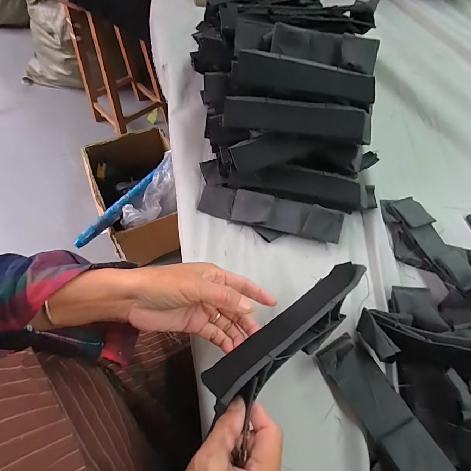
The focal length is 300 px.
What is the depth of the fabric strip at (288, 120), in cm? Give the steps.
Endpoints: (223, 109), (370, 127)
True size ≈ 19.7 cm
Apparent size = √((370 - 223)² + (127 - 109)²) = 148 px
Depth = focal length · true size / apparent size = 300 · 19.7 / 148 = 39.9 cm
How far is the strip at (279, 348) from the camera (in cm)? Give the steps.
Endpoints: (365, 266), (232, 462)
True size ≈ 22.5 cm
Apparent size = √((365 - 232)² + (462 - 266)²) = 237 px
Depth = focal length · true size / apparent size = 300 · 22.5 / 237 = 28.5 cm
